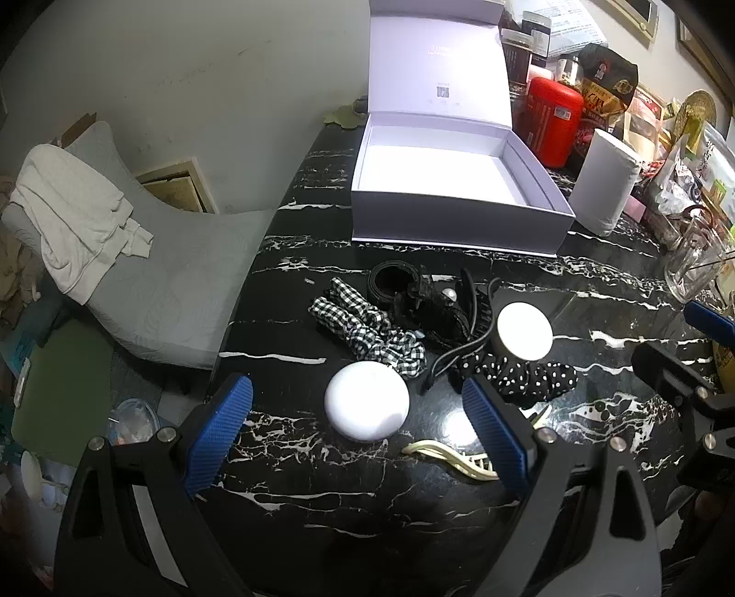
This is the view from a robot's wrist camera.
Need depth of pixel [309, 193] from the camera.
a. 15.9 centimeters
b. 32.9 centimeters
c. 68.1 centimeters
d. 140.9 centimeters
b
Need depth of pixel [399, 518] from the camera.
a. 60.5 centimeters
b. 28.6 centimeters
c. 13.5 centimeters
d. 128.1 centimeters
c
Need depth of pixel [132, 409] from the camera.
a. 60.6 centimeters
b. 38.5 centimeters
a
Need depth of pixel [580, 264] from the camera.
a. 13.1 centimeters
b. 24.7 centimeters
b
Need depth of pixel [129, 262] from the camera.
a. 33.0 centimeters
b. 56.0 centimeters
b
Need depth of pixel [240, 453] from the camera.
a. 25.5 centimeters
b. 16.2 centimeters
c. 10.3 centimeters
b
